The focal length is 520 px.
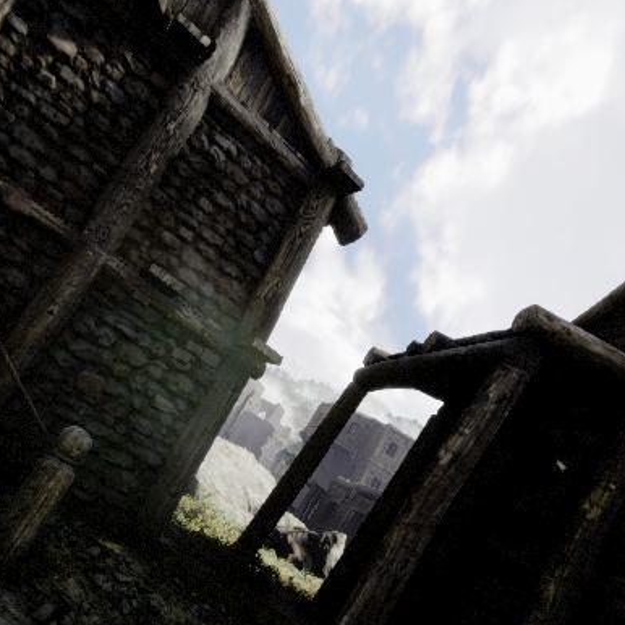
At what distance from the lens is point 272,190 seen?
780cm

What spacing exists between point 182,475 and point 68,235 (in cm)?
338

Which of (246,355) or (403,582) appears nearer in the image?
(403,582)

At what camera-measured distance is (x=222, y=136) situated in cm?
742

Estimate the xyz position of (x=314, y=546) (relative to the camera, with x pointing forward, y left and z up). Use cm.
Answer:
(1418, -2, -662)

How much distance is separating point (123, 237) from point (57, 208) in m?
0.84

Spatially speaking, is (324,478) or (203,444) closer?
(203,444)

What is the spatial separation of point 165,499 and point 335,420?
4.67m

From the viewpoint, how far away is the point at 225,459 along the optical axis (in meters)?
15.8

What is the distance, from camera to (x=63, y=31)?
20.8 feet

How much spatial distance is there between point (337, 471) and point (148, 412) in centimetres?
3284

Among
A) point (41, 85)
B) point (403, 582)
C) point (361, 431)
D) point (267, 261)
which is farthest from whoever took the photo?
point (361, 431)

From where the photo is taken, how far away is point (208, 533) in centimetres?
993

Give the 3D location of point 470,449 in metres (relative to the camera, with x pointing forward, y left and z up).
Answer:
(6.21, -1.81, -1.63)

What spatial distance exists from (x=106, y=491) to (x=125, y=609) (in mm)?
2259

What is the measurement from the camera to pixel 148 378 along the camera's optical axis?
6510mm

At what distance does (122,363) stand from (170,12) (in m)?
4.47

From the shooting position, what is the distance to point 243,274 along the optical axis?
7.44 meters

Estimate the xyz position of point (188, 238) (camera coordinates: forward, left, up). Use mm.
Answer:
(6901, 1693, 968)

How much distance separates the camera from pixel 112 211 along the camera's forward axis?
630 cm

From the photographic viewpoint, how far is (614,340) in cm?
896

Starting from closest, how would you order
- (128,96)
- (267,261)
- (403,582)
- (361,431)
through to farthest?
(403,582)
(128,96)
(267,261)
(361,431)

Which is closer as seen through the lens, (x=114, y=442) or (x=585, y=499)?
(x=114, y=442)
